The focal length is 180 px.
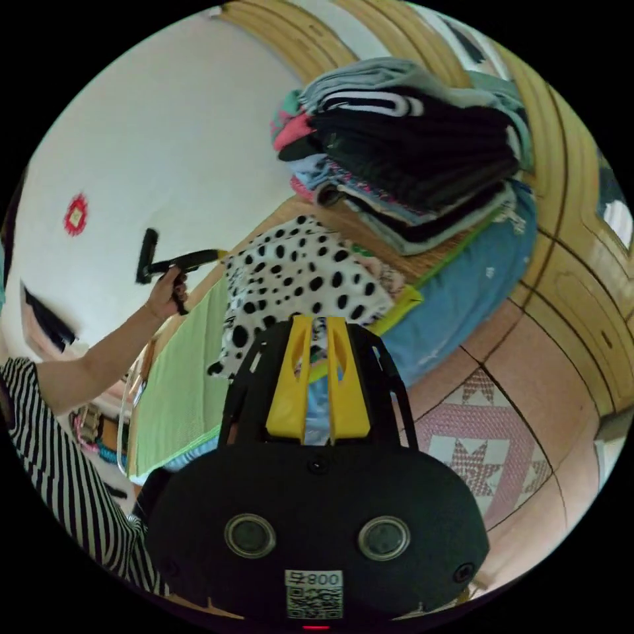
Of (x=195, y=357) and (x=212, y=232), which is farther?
(x=212, y=232)

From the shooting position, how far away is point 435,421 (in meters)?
0.60

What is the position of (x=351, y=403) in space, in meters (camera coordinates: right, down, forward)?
(0.014, 0.032, 0.069)

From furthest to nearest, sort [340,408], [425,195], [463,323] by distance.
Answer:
[463,323] > [425,195] > [340,408]

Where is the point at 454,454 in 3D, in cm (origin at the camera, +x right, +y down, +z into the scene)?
(53.1, 50.3, 48.5)

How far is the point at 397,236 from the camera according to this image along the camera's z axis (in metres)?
0.34

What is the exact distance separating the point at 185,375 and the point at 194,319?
31.2cm

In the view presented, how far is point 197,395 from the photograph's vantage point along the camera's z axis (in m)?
0.49

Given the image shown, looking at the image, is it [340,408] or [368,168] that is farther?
[368,168]

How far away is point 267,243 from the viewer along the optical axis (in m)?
0.39

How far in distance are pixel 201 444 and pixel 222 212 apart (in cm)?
110.2

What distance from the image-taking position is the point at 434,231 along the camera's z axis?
12.04 inches

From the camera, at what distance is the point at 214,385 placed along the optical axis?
464mm

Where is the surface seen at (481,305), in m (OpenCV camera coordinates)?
(0.422, -0.047, 0.364)

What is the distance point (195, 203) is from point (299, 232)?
2.839 ft

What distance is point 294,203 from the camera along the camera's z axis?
0.85 meters

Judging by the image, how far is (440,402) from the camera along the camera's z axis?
2.047 feet

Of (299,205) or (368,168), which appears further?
(299,205)

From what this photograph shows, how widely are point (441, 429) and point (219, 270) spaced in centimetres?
134.6

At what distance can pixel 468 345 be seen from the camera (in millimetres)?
658

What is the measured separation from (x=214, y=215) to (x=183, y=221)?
0.627ft

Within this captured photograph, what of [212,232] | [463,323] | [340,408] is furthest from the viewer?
[212,232]

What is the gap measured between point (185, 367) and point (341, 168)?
2.926 feet
